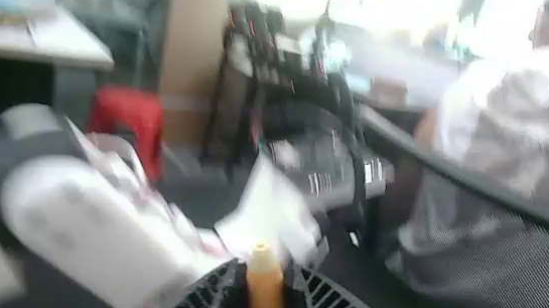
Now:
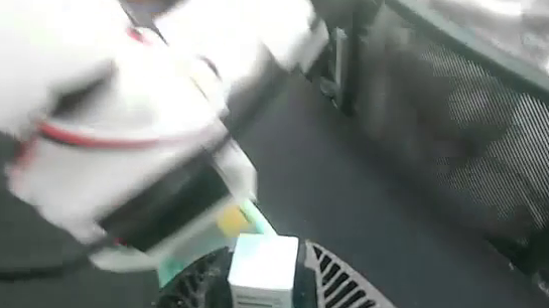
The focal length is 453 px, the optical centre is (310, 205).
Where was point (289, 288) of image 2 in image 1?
out of view
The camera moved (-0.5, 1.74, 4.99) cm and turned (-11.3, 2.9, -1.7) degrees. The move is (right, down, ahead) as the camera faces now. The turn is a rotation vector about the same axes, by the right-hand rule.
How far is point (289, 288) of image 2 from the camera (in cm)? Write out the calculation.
In image 1: out of view, so can't triangulate
Depth ≈ 11.9 cm
